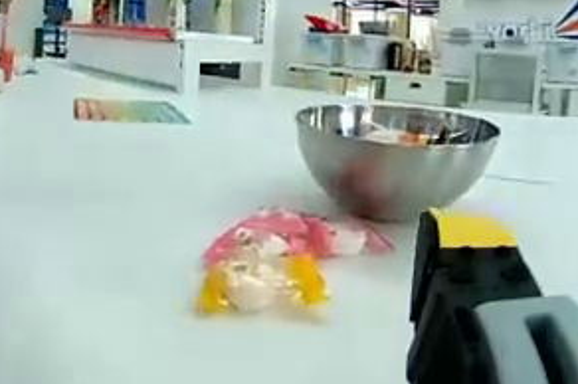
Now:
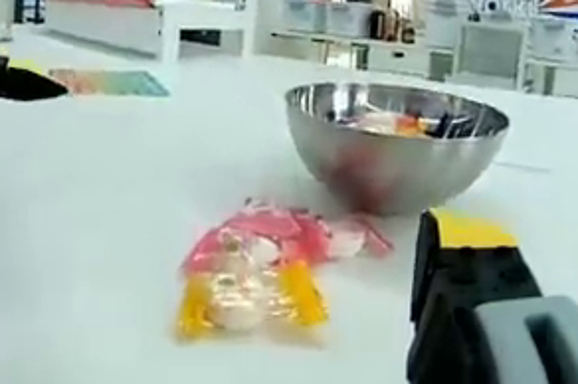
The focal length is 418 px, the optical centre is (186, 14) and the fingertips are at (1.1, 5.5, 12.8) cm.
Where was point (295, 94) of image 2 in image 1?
[305, 114]
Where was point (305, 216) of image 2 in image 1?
[313, 219]
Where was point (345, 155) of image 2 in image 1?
[350, 165]
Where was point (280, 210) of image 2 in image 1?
[290, 213]
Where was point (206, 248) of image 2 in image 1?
[223, 244]
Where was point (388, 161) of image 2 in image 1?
[389, 168]
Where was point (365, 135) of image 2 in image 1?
[367, 144]
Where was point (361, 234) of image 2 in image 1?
[363, 233]
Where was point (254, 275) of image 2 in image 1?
[265, 262]
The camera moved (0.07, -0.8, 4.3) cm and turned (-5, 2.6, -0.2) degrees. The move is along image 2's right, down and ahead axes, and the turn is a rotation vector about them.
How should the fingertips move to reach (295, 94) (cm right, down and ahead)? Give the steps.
In image 1: (305, 114)
Lens distortion: too large to triangulate
Estimated depth ≈ 35.8 cm
Right of the camera ≈ 9.7 cm
Down from the camera ≈ 7.1 cm
From the fingertips = (right, down, depth) − fingertips = (9.7, 7.1, 35.8) − (1.1, 5.5, 12.8) = (8.6, 1.6, 23.0) cm
Between the fingers? no
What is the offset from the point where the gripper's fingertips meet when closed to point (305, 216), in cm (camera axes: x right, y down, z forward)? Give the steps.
In image 1: (313, 219)
Lens distortion: significant, but it mostly cancels in the depth
With the camera's turn undone = (313, 219) rotated by (5, -2.6, 0.2) degrees = (288, 174)
Disparity in y = 174 − 216 = -42 px
Pixels from centre = 174 − 14 = 160 px
Depth = (focal length × move down − pixels from centre × move ahead) ÷ disparity = (418 × (-0.8) − 160 × 4.3) ÷ (-42) = (-334.4 − 688) ÷ (-42) = -1022.4 ÷ (-42) = 24.3 cm
Right of the camera ≈ 7.8 cm
Down from the camera ≈ 13.3 cm
From the fingertips = (right, down, depth) − fingertips = (7.8, 13.3, 24.3) − (1.1, 5.5, 12.8) = (6.7, 7.8, 11.5) cm
Between the fingers? no
